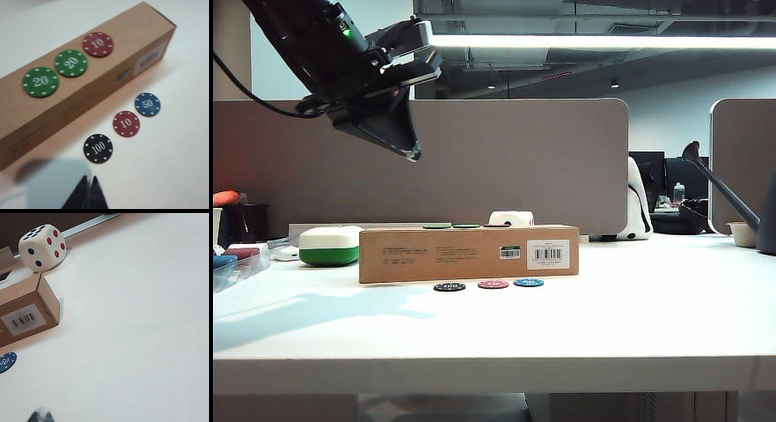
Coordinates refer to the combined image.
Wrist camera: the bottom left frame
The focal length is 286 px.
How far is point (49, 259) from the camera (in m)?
0.631
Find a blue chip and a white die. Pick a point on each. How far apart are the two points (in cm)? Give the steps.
Blue chip: at (5, 362), depth ≈ 41.6 cm
White die: at (43, 246), depth ≈ 61.5 cm
Gap in the image plane ≈ 20.8 cm
Depth gap = 61.5 - 41.6 = 19.9 cm
Total distance = sqrt(gap in the image plane^2 + depth gap^2) = sqrt(20.8^2 + 19.9^2) = 28.8 cm
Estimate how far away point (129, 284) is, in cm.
43.6
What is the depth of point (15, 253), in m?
0.838
